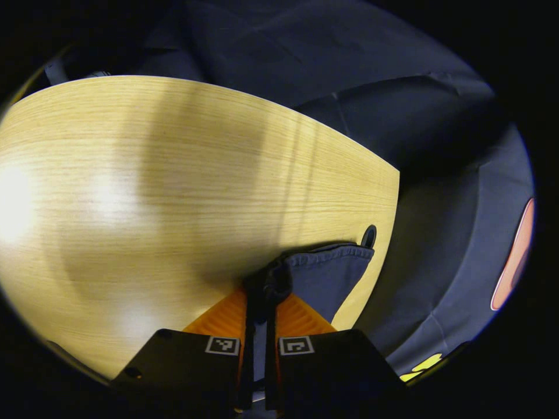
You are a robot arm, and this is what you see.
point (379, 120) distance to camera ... 14.8 in
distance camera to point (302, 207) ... 6.8 in
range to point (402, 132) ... 13.5 in
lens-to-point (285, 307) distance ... 4.1 in
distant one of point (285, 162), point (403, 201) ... point (403, 201)
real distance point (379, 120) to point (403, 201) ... 9.3 in
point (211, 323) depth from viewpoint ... 3.1 in
